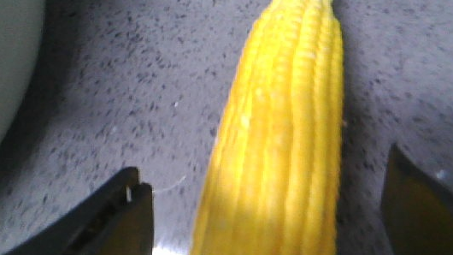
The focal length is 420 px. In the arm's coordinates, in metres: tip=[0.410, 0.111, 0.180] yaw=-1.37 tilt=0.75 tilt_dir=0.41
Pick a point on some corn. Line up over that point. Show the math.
Corn: at (281, 140)
Going straight down, the gripper lands at: (280, 202)
Offset right in the picture ≈ 0.001 m
Offset up in the picture ≈ 0.020 m
Picture right, in the arm's axes = (cos(yaw), sin(yaw)) = (cos(-1.37), sin(-1.37)) = (0.199, -0.980)
Picture up, in the arm's axes = (-sin(yaw), cos(yaw)) = (0.980, 0.199)
Move = offset right * picture right + offset up * picture up = 0.001 * (0.199, -0.980) + 0.020 * (0.980, 0.199) = (0.020, 0.003) m
Goal = tip + move = (0.410, 0.111) + (0.020, 0.003) = (0.430, 0.114) m
Distance to move = sqrt(0.020^2 + 0.003^2) = 0.02022 m
Already lined up (within 0.02 m)? 0.02022 >= 0.02, so no
